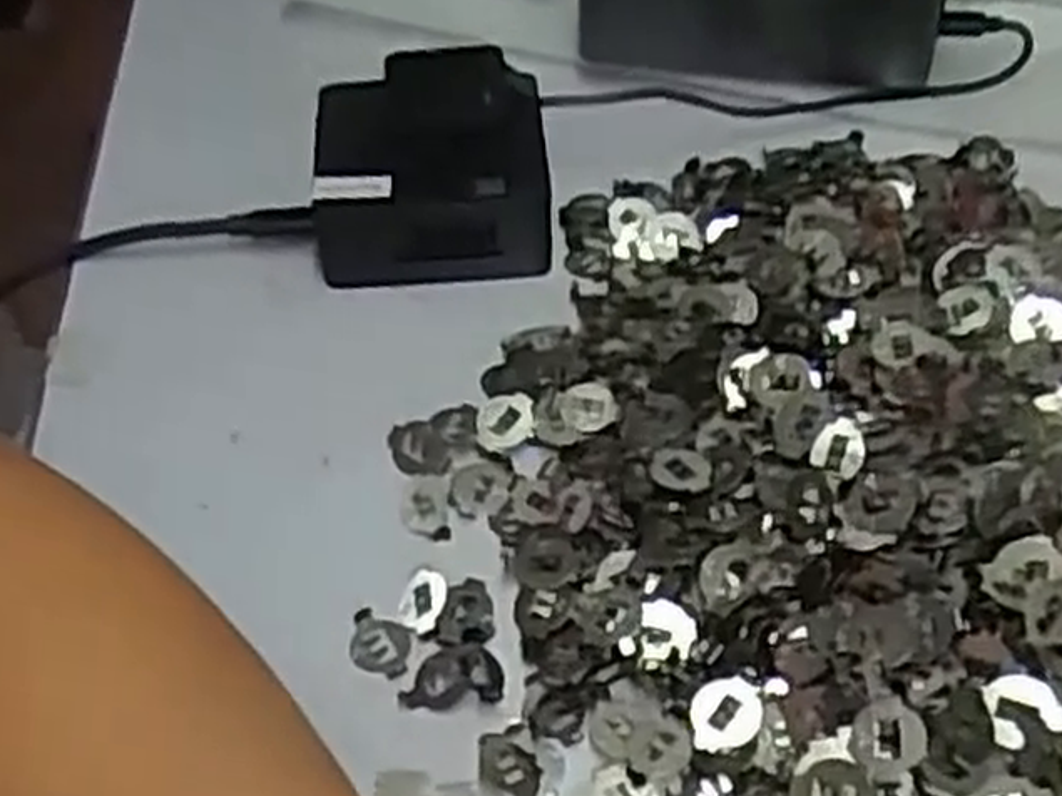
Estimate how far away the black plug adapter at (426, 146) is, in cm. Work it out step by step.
Edges: (432, 50), (432, 283)
Physical span ≈ 7.9 cm
Span in pixels = 283 - 50 = 233 px
Focal length ≈ 1340 px
Distance from the camera = focal length × physical span / span in pixels = 1340 × 7.9 / 233 = 45.4 cm
